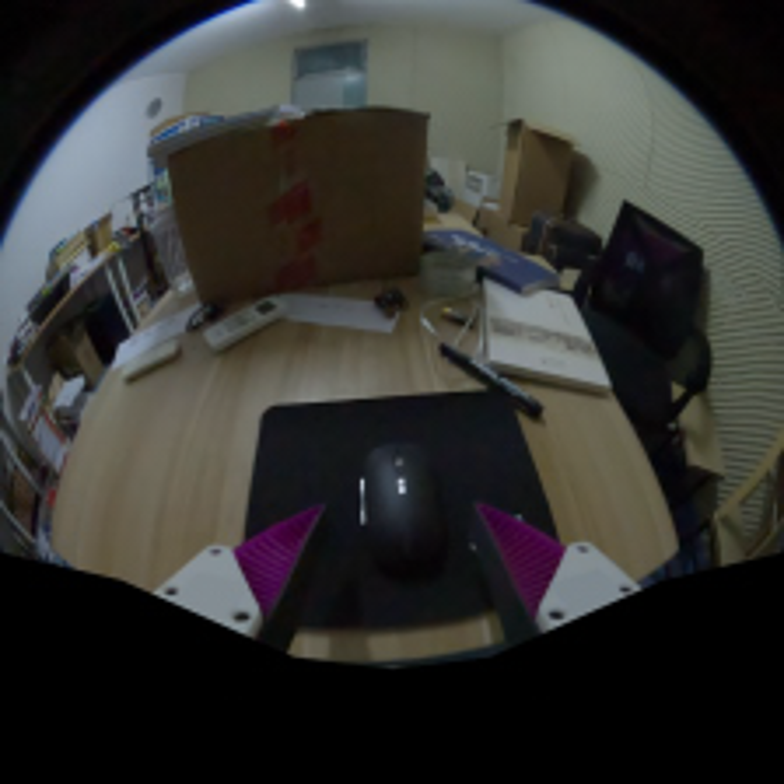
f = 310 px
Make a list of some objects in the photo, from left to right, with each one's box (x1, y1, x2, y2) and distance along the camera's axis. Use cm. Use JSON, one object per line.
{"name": "white paper sheet", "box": [112, 304, 196, 368], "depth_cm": 43.7}
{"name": "clear plastic container", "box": [150, 206, 192, 298], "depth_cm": 39.3}
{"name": "cardboard box", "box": [168, 108, 427, 304], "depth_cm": 38.3}
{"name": "white remote control", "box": [203, 298, 287, 354], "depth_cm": 40.0}
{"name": "black mouse pad", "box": [245, 392, 556, 626], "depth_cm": 26.3}
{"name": "white paper sheet", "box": [280, 294, 399, 332], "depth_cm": 42.9}
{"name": "black computer mouse", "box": [364, 444, 448, 578], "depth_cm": 18.4}
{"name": "clear plastic container", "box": [420, 252, 483, 298], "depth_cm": 44.1}
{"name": "blue book", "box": [424, 231, 560, 294], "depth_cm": 50.4}
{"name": "black pen", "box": [441, 343, 542, 416], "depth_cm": 33.8}
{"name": "cardboard box", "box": [476, 203, 528, 252], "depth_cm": 200.6}
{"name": "white book", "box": [483, 280, 612, 392], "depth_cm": 38.1}
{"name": "cardboard box", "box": [500, 119, 574, 228], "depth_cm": 132.4}

